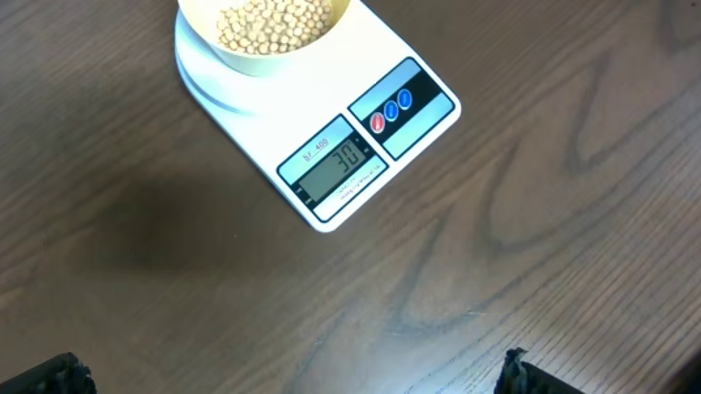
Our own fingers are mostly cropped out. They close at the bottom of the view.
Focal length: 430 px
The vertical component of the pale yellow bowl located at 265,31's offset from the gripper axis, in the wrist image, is 7 centimetres up.
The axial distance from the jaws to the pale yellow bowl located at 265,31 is 26 centimetres.
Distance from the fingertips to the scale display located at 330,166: 24 centimetres.
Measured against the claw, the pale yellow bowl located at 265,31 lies left.
